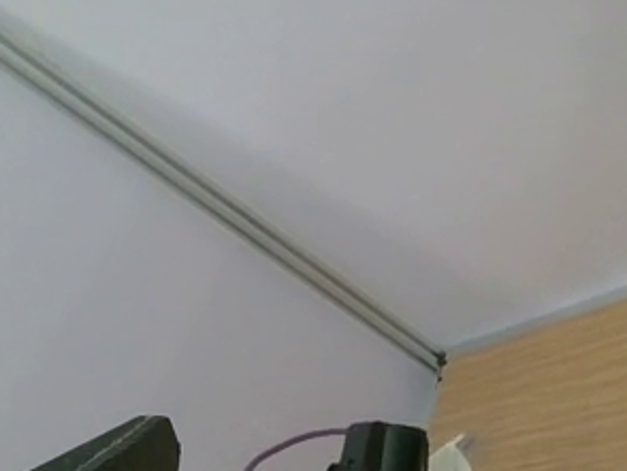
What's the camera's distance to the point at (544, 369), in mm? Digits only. 1009
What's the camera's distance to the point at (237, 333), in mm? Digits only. 1097
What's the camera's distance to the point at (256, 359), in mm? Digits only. 1100
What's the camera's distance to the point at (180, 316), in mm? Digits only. 1062
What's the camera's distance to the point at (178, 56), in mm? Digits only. 973
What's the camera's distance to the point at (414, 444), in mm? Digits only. 702
